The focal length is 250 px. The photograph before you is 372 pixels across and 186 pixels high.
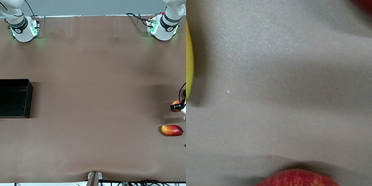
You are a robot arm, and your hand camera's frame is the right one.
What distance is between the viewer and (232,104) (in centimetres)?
16.5

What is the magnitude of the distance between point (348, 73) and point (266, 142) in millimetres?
69

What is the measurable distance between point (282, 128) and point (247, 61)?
0.155 ft

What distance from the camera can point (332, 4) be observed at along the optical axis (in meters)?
0.15

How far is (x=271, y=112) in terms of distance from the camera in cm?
16.2

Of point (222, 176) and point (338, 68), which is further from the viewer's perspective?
point (222, 176)

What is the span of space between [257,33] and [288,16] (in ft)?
0.07

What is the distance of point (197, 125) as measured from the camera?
0.558 ft

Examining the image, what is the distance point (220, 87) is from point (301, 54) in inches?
2.18

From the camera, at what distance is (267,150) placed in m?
0.17

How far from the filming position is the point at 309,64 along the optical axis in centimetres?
15.4

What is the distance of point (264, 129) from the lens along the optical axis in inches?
6.45

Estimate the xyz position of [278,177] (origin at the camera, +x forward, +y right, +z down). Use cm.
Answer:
(13.8, 0.0, 4.8)

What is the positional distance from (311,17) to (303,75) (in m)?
0.03

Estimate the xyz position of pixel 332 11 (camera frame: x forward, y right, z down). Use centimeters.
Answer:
(14.8, 3.2, -4.7)

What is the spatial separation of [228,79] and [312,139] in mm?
66

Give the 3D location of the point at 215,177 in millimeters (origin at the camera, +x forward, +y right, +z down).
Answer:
(173, -43, 59)

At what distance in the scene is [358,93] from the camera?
152 millimetres

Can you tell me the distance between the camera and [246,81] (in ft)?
0.53

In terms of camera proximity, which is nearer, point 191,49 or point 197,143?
point 191,49
